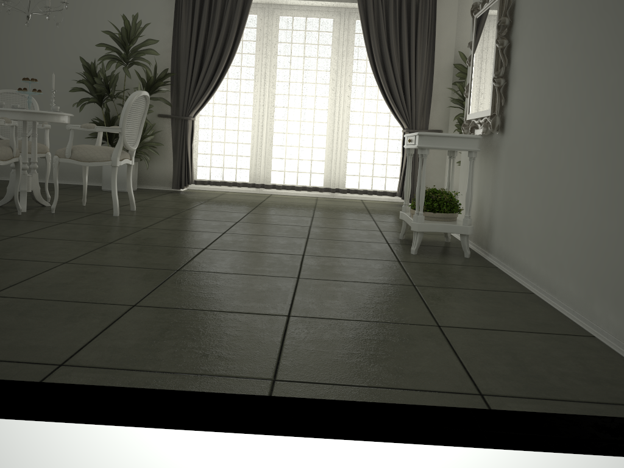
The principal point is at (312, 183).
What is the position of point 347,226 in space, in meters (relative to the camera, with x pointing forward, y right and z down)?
(4.62, 0.31, 0.38)

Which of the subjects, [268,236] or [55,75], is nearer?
[268,236]

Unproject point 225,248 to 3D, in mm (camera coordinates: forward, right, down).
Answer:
(3364, -539, 411)

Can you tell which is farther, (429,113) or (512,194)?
(429,113)

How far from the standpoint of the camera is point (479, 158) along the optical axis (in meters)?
3.93

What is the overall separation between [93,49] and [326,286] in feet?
18.5

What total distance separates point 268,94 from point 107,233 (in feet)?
11.9

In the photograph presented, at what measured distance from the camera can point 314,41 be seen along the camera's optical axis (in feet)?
22.3

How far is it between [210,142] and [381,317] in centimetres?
514

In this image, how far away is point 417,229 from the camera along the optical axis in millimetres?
3513

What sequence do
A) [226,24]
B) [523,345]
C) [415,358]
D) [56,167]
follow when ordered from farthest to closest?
[226,24] > [56,167] > [523,345] > [415,358]

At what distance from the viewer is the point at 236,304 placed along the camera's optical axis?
2.23 m

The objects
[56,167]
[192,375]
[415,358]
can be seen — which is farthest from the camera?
[56,167]

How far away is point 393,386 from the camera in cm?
153

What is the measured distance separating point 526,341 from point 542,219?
93cm

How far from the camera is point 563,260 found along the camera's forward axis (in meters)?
2.45

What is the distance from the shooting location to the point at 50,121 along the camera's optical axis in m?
4.40

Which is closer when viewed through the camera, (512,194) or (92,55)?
(512,194)

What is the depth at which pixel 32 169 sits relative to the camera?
4662 millimetres

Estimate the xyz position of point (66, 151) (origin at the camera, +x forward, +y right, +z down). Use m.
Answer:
(4.37, -2.00, -0.26)

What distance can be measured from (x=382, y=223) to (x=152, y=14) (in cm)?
416

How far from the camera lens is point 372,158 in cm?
681

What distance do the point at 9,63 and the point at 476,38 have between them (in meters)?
5.95
